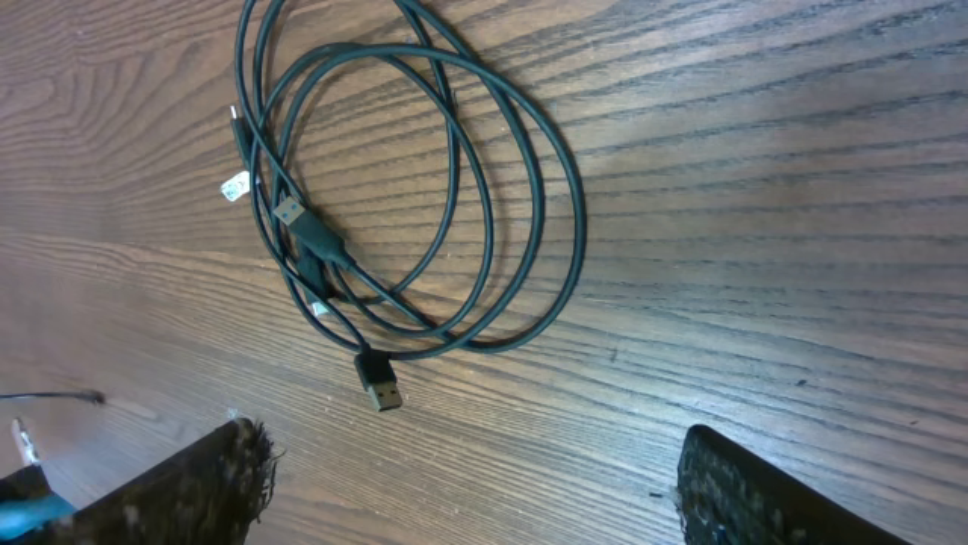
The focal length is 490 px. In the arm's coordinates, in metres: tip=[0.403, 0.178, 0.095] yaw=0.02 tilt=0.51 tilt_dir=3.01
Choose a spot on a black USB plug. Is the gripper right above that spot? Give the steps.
Black USB plug: at (378, 377)
Going straight down, the gripper lands at: (617, 281)
Gap right in the image ~ -0.104 m
Gap up in the image ~ -0.065 m
Image right, in the arm's axes = (cos(yaw), sin(yaw)) = (cos(0.02), sin(0.02)) = (1.000, 0.020)
Image up, in the arm's axes = (-sin(yaw), cos(yaw)) = (-0.020, 1.000)
Move = gap right * image right + gap up * image up = -0.104 * (1.000, 0.020) + (-0.065) * (-0.020, 1.000) = (-0.103, -0.067) m
New position = tip + move = (0.403, 0.178) + (-0.103, -0.067) = (0.300, 0.111) m
Length of the move = sqrt((-0.103)**2 + (-0.067)**2) = 0.123 m
Lined up (within 0.02 m)? 0.123 >= 0.02, so no
